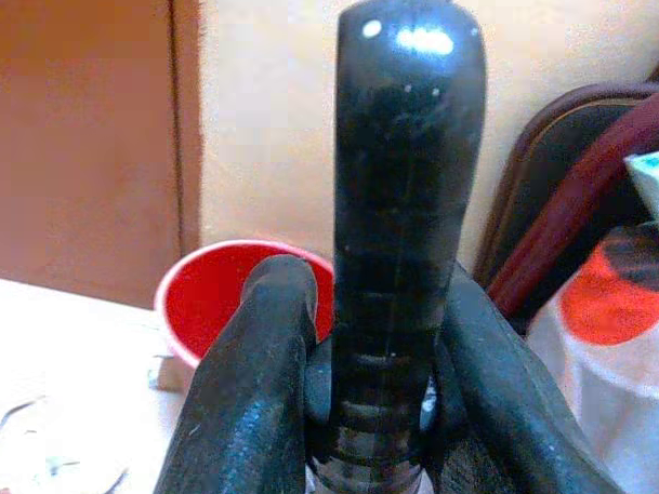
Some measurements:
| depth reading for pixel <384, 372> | 6.1 cm |
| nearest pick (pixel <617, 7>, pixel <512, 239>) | pixel <617, 7> |
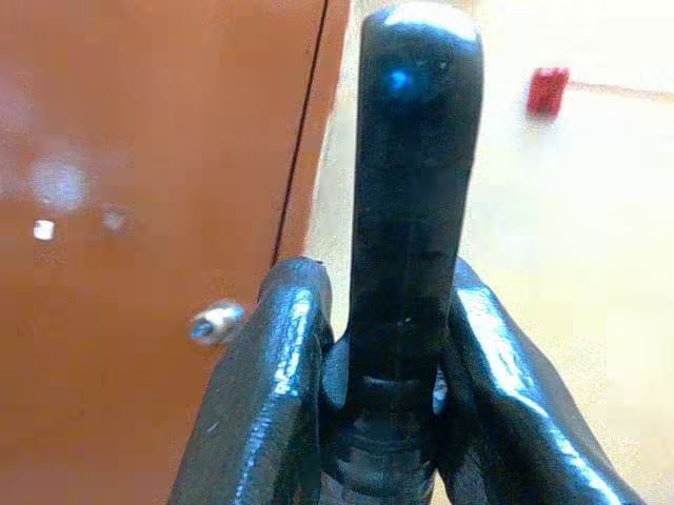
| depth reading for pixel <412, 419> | 6.7 cm |
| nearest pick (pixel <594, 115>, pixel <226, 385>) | pixel <226, 385> |
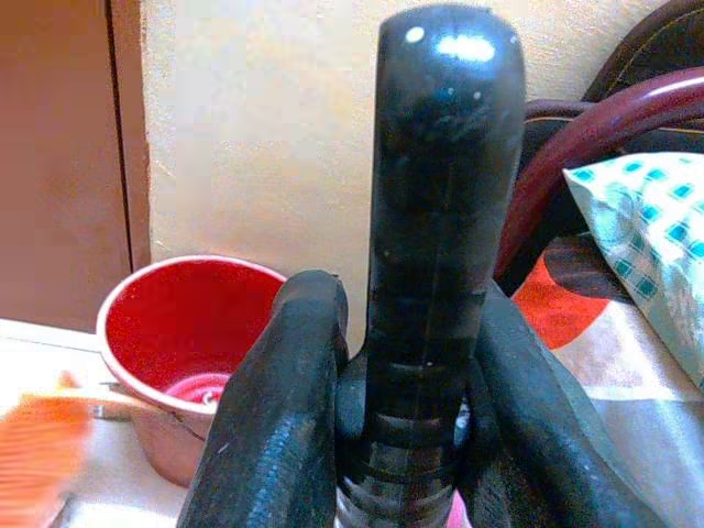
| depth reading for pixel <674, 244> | 34.2 cm |
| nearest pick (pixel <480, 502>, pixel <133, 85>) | pixel <480, 502> |
